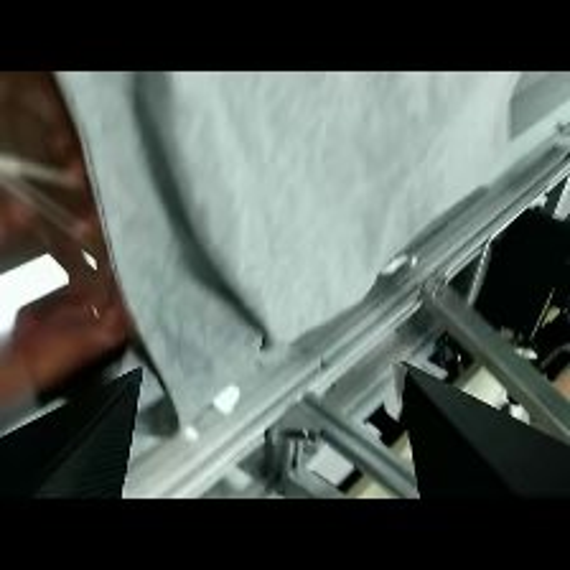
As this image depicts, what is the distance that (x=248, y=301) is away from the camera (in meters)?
0.388

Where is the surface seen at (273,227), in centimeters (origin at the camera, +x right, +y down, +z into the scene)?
(0.5, -4.1, 37.2)

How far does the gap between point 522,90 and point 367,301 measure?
0.908ft

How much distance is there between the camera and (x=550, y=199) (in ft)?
2.525

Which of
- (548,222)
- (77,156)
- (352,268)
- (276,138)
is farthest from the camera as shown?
(548,222)

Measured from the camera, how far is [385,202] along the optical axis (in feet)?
1.523

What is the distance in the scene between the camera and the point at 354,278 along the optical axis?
477 mm

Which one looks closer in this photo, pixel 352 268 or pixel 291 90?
pixel 291 90

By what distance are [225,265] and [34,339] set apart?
12.0cm

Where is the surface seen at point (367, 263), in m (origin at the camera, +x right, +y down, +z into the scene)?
(0.080, -0.025, 0.481)

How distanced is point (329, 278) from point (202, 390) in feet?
0.420

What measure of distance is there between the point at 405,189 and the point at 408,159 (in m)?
0.026

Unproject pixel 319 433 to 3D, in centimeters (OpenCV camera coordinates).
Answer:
(4.0, 10.3, 45.5)

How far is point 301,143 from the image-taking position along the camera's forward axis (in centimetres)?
35.1

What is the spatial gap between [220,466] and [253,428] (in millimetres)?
37

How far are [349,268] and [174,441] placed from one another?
181 mm

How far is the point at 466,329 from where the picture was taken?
0.519 m

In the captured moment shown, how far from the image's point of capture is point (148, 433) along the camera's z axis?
385 mm

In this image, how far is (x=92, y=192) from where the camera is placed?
0.252m

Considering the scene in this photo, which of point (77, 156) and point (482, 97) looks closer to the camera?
point (77, 156)

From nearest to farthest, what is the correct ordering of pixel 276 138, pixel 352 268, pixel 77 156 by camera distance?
pixel 77 156 → pixel 276 138 → pixel 352 268

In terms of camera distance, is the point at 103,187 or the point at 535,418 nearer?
the point at 103,187

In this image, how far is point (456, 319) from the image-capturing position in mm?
529
